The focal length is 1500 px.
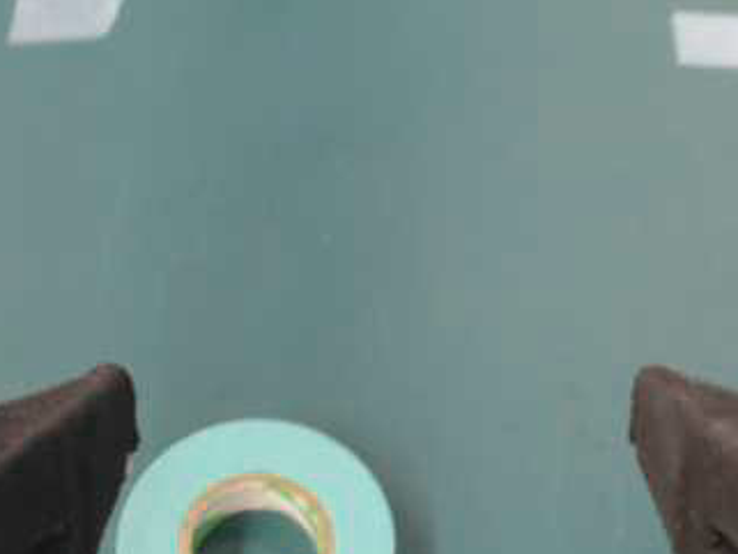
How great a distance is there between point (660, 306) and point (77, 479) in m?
0.222

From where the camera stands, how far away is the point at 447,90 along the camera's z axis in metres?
0.371

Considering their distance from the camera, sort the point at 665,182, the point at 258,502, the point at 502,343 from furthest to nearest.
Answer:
the point at 665,182 → the point at 502,343 → the point at 258,502

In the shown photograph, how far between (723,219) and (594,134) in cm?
3.8

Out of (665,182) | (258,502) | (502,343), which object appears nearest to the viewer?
(258,502)

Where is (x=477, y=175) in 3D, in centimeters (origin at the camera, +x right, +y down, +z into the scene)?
(2.6, -2.4, 35.6)

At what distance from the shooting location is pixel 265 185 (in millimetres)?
352

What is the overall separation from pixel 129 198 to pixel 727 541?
239 mm

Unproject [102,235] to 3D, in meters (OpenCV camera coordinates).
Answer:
(-0.061, -0.009, 0.342)

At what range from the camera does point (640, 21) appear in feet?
1.271

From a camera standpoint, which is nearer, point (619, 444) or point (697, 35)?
point (619, 444)

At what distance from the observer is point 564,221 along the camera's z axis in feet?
1.147

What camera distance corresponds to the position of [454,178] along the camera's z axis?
355mm

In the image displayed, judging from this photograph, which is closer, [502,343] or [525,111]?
[502,343]

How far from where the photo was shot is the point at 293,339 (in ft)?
1.075

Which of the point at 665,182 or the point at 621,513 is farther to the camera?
the point at 665,182

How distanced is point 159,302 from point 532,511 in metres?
0.094

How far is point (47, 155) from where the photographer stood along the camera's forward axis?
13.96 inches

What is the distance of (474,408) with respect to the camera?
32.0 centimetres

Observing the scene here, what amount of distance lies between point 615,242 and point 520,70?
0.184 ft

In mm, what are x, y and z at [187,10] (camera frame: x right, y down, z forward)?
(-46, -68, 384)

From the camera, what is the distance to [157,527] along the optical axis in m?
0.287
